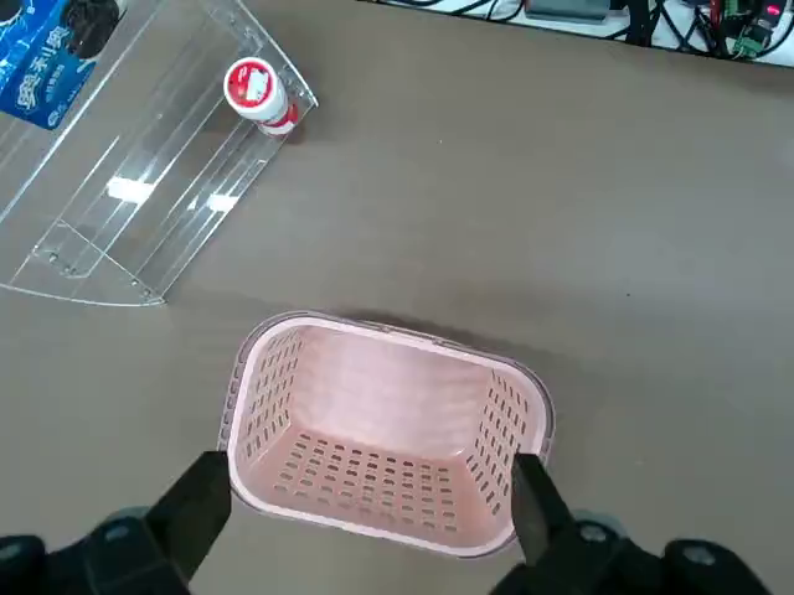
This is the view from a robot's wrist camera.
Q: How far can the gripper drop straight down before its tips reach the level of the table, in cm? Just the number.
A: 45.4
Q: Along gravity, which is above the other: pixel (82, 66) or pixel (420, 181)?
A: pixel (82, 66)
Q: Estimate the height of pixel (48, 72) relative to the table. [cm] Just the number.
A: 23.9
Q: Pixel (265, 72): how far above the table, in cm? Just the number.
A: 12.3
